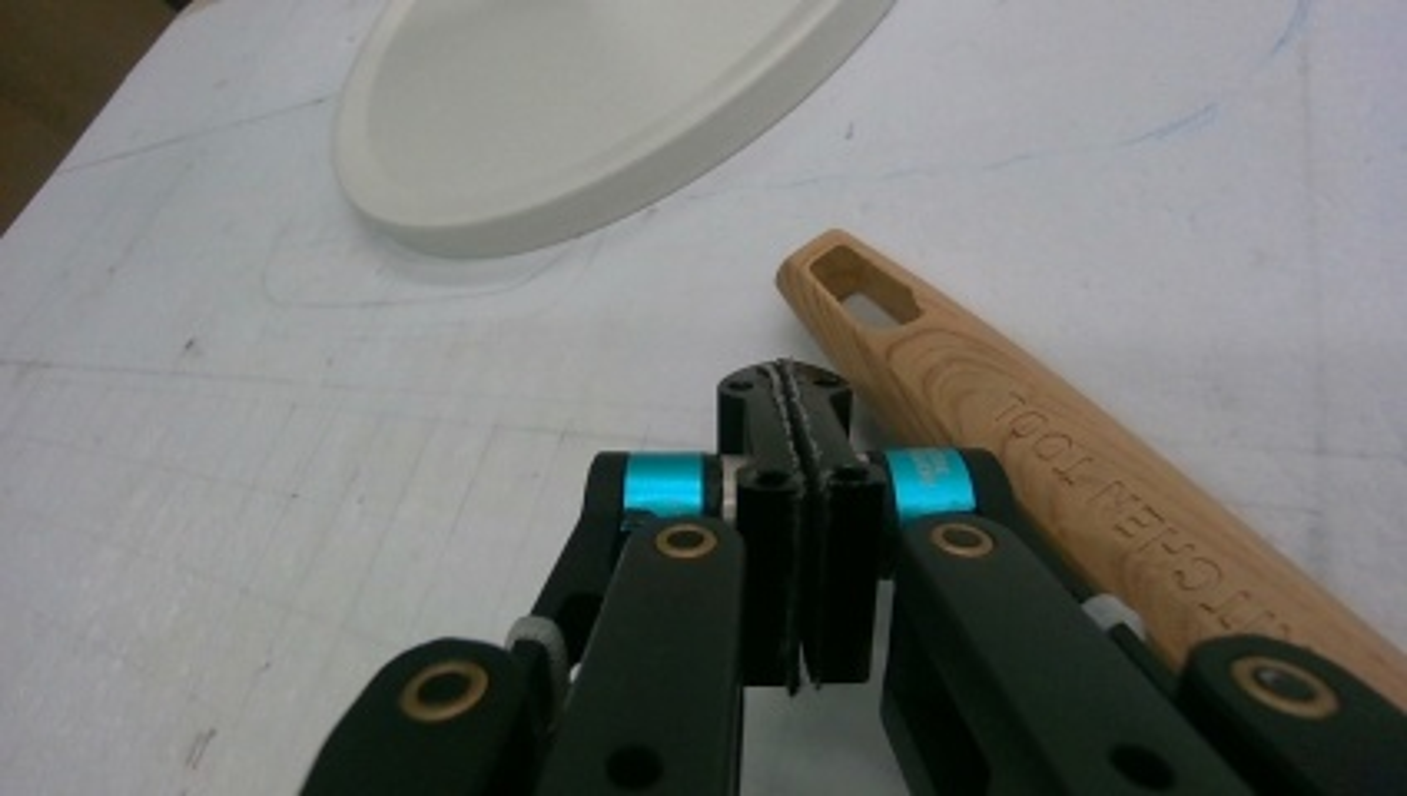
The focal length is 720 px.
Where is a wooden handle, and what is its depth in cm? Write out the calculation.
Position in the image: (960, 389)
Opposite edges: (1052, 536), (1134, 436)
Size in the image = √((1134 - 1052)² + (536 - 436)²) = 129 px
True size ≈ 1.4 cm
Depth = focal length · true size / size in the image = 720 · 1.4 / 129 = 7.8 cm
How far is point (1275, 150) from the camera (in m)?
0.106
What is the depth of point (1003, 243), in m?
0.120
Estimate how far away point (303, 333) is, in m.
0.211
